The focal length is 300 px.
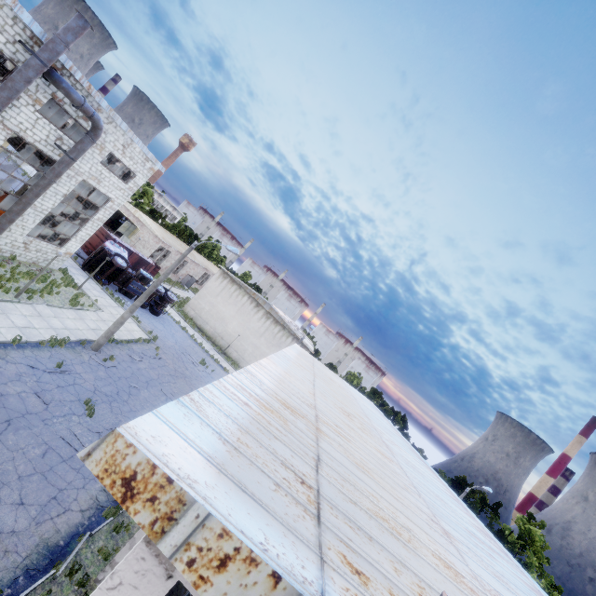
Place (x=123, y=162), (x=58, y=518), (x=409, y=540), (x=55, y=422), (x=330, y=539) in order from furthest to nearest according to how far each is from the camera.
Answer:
(x=123, y=162)
(x=55, y=422)
(x=58, y=518)
(x=409, y=540)
(x=330, y=539)

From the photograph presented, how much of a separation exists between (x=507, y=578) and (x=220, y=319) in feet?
122

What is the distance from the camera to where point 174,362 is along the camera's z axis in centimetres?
2519

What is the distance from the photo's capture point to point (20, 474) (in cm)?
952

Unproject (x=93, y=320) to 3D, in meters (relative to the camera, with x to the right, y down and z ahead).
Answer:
(-14.17, 1.58, 20.66)

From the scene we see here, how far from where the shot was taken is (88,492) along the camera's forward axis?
1068cm

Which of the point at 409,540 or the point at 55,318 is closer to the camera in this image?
the point at 409,540

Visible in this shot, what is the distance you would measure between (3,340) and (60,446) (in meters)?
5.83

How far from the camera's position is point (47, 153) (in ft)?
54.9

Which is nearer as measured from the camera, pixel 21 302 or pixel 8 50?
pixel 8 50

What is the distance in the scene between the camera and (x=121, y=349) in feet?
66.7

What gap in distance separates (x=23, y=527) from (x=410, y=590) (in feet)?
37.2

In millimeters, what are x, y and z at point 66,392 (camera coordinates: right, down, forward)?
(-10629, 4342, 13688)

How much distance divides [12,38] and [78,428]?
16758 millimetres

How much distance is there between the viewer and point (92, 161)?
1905 cm

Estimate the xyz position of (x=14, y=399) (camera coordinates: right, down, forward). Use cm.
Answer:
(-1088, 391, 1144)

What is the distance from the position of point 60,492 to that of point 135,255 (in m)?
27.1

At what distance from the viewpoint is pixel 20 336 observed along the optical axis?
13.7 meters

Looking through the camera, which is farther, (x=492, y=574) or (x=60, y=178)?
(x=60, y=178)

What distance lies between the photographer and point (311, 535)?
227 centimetres

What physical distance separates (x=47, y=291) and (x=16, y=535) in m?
15.2

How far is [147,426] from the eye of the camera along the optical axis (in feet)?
6.84

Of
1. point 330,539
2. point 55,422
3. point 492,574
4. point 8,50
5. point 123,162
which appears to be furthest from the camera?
point 123,162
